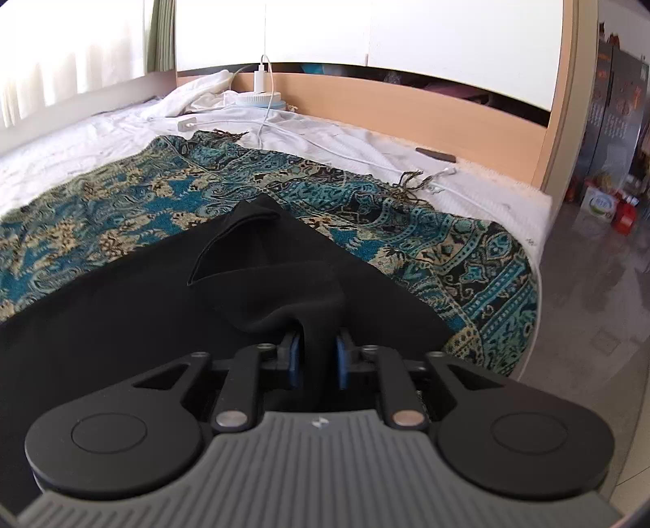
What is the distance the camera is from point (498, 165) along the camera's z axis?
18.44 inches

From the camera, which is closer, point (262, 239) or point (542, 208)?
point (262, 239)

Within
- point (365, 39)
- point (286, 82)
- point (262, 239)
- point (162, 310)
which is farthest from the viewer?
point (286, 82)

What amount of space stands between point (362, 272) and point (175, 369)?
15.4 centimetres

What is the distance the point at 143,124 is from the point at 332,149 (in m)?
0.586

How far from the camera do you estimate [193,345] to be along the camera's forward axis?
15.3 cm

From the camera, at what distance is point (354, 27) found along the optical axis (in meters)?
0.528

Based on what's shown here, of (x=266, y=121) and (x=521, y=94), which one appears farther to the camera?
(x=266, y=121)

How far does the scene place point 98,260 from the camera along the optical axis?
22.8 cm

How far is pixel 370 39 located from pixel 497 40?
0.893 ft

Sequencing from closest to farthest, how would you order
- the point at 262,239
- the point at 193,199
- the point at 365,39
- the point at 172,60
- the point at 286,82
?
the point at 262,239 → the point at 193,199 → the point at 365,39 → the point at 286,82 → the point at 172,60

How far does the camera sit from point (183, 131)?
1.897ft

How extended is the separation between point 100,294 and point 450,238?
30.4cm

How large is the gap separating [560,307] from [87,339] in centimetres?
139.2

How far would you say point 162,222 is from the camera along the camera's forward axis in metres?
0.275

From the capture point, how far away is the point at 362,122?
2.086ft

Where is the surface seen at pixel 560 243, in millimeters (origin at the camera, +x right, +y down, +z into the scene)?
(1348, -81, 1341)

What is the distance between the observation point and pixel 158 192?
1.074 feet

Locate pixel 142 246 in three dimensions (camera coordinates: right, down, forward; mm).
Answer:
(-164, -10, 244)

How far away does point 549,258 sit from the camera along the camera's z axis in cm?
121.7

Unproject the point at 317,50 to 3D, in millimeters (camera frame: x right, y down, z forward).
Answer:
(-12, -510, 624)

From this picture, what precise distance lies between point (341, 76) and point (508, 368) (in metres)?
0.693

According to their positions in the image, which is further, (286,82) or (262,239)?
(286,82)
